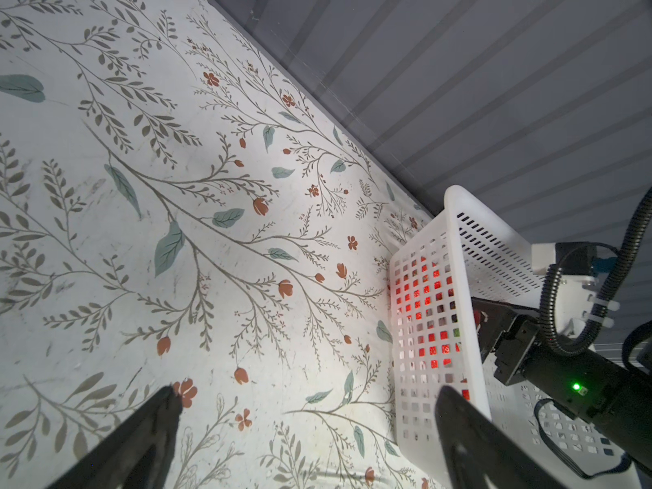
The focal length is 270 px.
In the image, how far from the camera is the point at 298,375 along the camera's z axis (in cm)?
22.2

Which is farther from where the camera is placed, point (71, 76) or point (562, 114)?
point (562, 114)

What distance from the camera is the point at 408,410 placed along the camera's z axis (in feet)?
0.83

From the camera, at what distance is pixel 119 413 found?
0.14 meters

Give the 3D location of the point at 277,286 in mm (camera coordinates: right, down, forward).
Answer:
(-43, 34, 235)

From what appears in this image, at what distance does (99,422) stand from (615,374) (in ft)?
1.23

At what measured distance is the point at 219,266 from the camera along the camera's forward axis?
0.21 m

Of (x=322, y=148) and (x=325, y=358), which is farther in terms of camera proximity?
(x=322, y=148)

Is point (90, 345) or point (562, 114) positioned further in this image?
point (562, 114)

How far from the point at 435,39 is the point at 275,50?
194 millimetres

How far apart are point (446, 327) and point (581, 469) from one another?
324 millimetres

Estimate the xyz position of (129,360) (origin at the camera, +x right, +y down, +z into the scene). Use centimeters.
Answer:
(-11.6, 6.4, 15.3)

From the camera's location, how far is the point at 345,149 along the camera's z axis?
0.36 m

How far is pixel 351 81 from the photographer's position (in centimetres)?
36.8

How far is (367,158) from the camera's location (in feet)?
1.28

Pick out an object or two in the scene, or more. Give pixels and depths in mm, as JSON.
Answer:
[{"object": "floral tablecloth", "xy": [126, 212], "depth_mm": 176}]

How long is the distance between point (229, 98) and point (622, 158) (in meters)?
0.48

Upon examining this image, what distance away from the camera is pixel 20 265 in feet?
0.44
